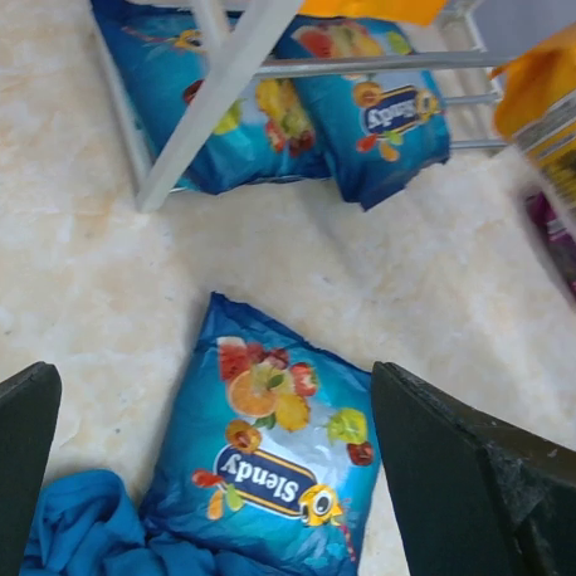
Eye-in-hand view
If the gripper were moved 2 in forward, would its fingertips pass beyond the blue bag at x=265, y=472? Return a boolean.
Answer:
False
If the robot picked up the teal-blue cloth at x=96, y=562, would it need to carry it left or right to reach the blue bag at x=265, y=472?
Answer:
right
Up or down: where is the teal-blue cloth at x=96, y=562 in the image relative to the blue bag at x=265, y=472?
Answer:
down
